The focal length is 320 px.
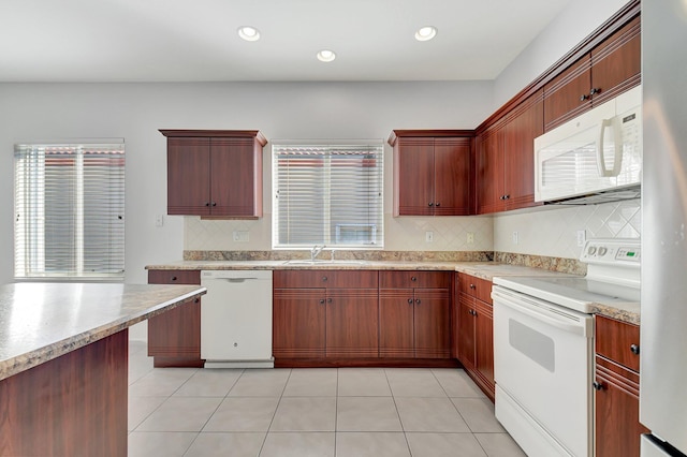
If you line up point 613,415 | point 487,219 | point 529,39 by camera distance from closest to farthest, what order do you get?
point 613,415 → point 529,39 → point 487,219

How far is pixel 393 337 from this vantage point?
9.18ft

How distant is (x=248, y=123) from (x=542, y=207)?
9.22ft

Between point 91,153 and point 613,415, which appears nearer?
point 613,415

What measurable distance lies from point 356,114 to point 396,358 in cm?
242

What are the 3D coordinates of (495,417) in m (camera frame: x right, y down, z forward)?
(0.97, 1.21, 2.06)

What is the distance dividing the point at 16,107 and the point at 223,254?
8.77ft

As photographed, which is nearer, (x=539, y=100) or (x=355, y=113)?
(x=539, y=100)

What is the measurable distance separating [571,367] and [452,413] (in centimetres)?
102

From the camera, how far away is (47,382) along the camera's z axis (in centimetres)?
100

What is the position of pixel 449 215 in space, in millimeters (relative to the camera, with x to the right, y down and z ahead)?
(1003, -127, 3068)

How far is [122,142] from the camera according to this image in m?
3.39

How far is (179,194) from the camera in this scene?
9.87 feet

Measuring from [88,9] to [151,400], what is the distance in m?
2.84

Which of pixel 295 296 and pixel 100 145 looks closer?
pixel 295 296

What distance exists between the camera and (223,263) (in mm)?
3021

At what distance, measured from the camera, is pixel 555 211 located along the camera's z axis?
2.42 metres

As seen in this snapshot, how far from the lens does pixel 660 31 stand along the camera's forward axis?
75cm

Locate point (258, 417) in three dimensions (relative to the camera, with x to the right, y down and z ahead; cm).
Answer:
(-55, 121, 207)

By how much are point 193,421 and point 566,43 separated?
141 inches

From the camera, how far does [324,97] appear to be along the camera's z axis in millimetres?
3371

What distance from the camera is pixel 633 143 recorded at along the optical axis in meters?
1.29

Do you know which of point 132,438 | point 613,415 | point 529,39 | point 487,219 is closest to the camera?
point 613,415
